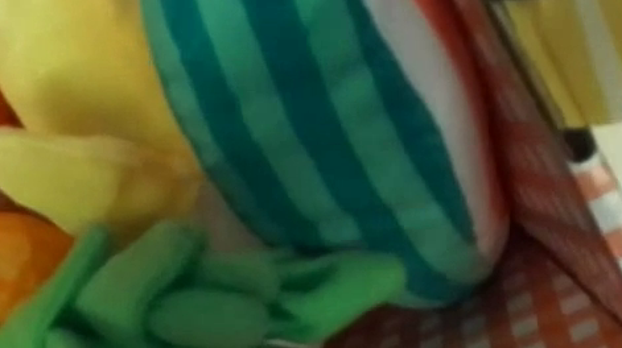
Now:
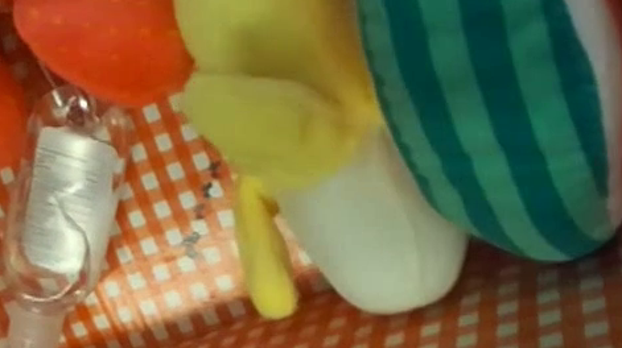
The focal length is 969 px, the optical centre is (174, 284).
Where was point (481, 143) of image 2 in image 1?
[310, 175]
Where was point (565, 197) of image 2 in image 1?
[419, 227]
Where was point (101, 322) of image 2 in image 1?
out of view
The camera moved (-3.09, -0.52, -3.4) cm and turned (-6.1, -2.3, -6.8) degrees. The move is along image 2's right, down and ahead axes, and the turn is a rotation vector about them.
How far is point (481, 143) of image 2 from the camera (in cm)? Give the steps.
Match in image 1: (310, 175)
Lens distortion: small
Without the rotation = (310, 175) rotated by (6.1, 2.3, 6.8) degrees = (371, 88)
Shift in x = 371 - 481 = -110 px
Pixels from centre = 371 - 174 = 197 px
Depth = (focal length * move right - pixels from centre * move ahead) / shift = (969 * (-3.09) - 197 * (-3.4)) / (-110) = (-2994.21 - (-669.8)) / (-110) = -2324.41 / (-110) = 21.1 cm
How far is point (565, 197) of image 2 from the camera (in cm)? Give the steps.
Match in image 1: (419, 227)
Lens distortion: small
Without the rotation = (419, 227) rotated by (6.1, 2.3, 6.8) degrees = (475, 154)
Shift in x = 475 - 565 = -90 px
Pixels from centre = 475 - 174 = 301 px
Depth = (focal length * move right - pixels from centre * move ahead) / shift = (969 * (-3.09) - 301 * (-3.4)) / (-90) = (-2994.21 - (-1023.4)) / (-90) = -1970.81 / (-90) = 21.9 cm
